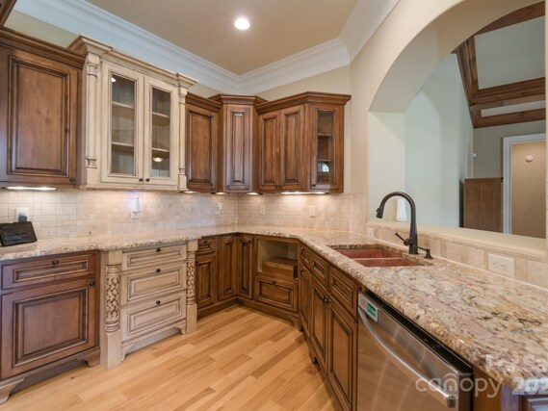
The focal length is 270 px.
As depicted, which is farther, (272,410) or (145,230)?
(145,230)

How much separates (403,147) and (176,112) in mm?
2293

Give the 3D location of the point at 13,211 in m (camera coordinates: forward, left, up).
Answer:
(2.10, 2.01, -0.04)

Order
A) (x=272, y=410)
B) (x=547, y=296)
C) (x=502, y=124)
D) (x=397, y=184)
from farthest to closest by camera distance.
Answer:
(x=502, y=124)
(x=397, y=184)
(x=272, y=410)
(x=547, y=296)

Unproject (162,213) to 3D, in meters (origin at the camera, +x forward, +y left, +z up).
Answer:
(3.07, 1.26, -0.09)

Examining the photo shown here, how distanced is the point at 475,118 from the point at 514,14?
123 inches

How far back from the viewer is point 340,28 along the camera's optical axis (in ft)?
8.96

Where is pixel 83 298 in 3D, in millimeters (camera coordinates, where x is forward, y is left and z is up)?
(2016, 1415, -694)

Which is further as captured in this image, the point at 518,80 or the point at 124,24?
the point at 518,80

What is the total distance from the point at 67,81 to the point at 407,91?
2812mm

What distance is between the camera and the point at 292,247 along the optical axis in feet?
10.8

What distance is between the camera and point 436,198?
3106 millimetres

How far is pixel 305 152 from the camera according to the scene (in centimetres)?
294

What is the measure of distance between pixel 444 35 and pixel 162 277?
9.27 feet

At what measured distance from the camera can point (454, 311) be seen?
2.66 feet

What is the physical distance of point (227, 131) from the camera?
3271mm

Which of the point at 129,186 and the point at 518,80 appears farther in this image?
the point at 518,80

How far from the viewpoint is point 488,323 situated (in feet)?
2.39

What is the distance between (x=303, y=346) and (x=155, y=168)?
2.16 metres

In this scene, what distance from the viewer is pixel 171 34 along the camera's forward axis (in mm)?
2831

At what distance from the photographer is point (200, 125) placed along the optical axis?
3113 mm

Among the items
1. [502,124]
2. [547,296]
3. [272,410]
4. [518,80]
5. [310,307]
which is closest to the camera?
[547,296]

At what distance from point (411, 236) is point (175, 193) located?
100 inches
